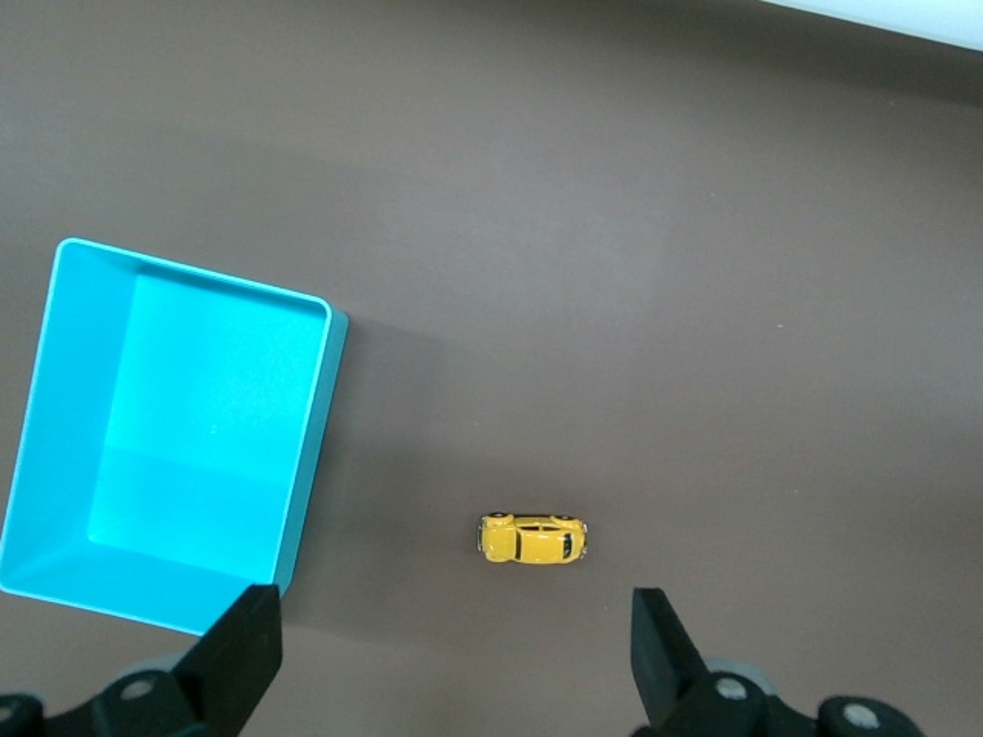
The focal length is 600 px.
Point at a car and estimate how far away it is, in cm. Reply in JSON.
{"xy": [532, 538], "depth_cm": 57.4}
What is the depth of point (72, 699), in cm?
64.5
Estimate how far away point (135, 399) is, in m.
0.61
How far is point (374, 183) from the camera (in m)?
0.58
